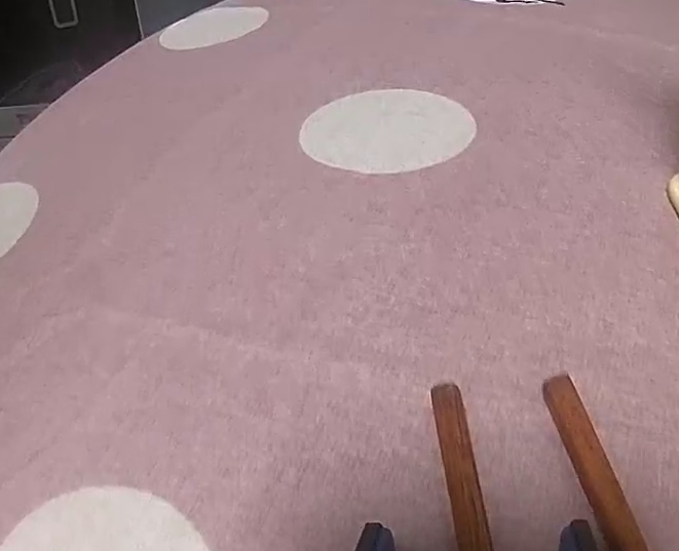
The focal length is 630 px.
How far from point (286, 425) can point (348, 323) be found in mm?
36

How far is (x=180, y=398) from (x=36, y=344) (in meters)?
0.06

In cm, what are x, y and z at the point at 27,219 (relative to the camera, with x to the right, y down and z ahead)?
(-13.5, -2.9, 24.7)

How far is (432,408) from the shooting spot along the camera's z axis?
149 mm

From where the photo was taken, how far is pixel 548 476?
131 millimetres

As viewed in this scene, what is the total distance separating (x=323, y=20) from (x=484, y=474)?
12.09 inches

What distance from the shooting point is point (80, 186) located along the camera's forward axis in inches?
10.10

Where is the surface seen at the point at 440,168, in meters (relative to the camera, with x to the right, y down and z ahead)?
(0.035, -0.039, 0.226)

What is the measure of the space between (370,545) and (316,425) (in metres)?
0.05

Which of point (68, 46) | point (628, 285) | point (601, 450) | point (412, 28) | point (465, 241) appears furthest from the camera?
point (68, 46)

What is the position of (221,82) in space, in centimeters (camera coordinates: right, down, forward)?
(-6.3, -9.9, 31.0)

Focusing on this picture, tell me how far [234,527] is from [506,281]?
0.334ft

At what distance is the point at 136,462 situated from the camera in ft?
0.49

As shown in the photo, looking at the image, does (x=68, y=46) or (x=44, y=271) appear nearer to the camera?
(x=44, y=271)

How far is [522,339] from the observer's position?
162mm

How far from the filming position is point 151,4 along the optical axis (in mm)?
707

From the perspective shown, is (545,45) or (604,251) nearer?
(604,251)

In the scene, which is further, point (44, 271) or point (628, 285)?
point (44, 271)

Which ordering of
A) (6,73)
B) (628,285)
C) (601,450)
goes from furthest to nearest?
(6,73) > (628,285) > (601,450)

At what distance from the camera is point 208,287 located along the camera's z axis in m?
0.19

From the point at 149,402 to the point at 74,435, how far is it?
0.02m

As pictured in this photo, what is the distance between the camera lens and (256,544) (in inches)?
5.11

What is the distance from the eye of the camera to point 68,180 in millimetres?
264
